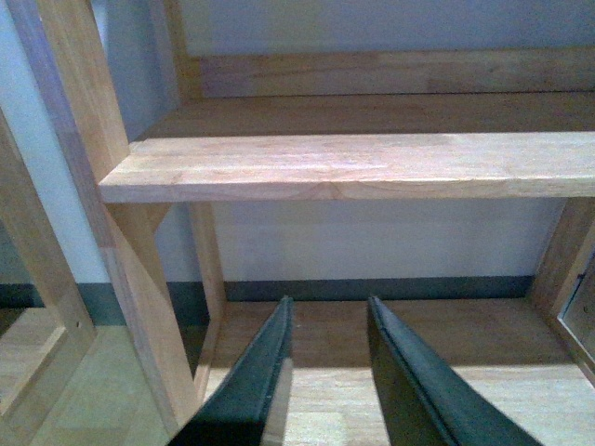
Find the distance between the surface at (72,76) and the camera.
257 mm.

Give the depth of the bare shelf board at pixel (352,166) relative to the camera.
311 mm.

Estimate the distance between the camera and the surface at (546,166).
306 mm.

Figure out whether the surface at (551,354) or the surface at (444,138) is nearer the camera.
The surface at (444,138).

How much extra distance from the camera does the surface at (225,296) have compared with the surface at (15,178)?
147 mm.

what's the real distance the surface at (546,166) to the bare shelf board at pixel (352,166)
162 mm.

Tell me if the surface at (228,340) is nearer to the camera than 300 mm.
No.

